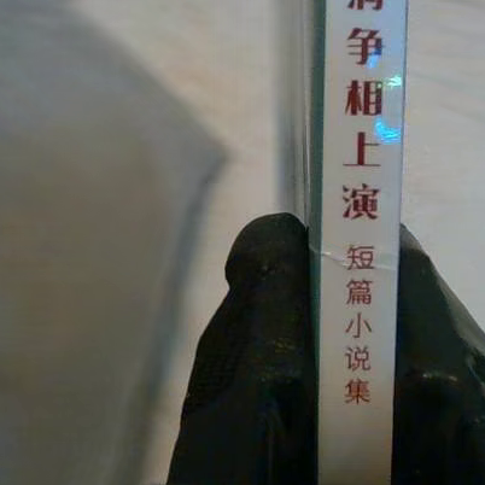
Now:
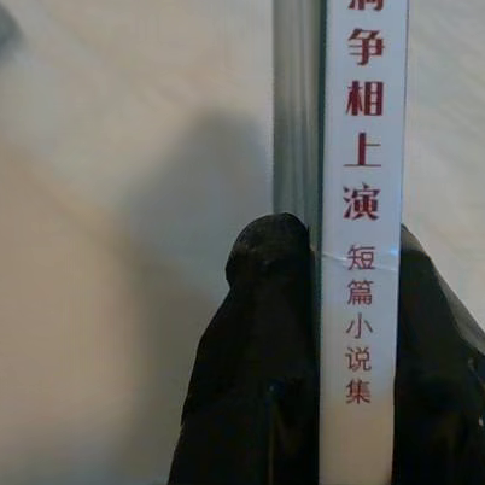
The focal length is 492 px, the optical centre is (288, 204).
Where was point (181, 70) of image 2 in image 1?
hidden
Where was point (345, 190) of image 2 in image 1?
moved
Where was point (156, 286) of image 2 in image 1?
hidden
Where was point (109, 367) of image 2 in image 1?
hidden
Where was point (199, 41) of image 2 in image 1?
hidden
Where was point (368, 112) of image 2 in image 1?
moved
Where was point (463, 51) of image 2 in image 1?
out of view
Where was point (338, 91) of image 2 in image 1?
moved
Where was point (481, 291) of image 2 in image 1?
out of view
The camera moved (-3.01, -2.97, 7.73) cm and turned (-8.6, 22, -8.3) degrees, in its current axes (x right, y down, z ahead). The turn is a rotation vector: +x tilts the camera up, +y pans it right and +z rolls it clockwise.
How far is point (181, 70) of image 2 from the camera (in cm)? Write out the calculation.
Match in image 1: hidden, so can't triangulate
Depth by eye ≈ 29.2 cm
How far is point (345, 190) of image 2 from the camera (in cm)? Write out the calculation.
Match in image 1: it moved, so can't triangulate
Depth by eye ≈ 6.2 cm
